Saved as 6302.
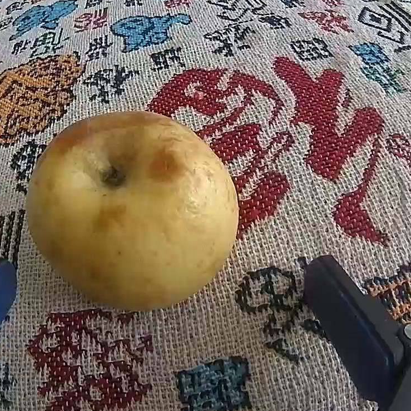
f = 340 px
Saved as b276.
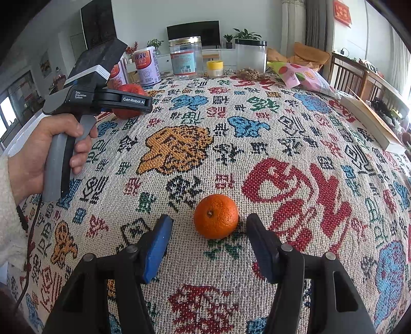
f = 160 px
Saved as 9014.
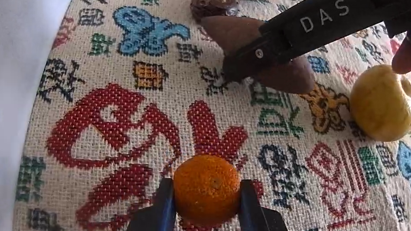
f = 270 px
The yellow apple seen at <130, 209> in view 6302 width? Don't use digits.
six centimetres

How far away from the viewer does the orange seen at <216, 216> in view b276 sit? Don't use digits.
eleven centimetres

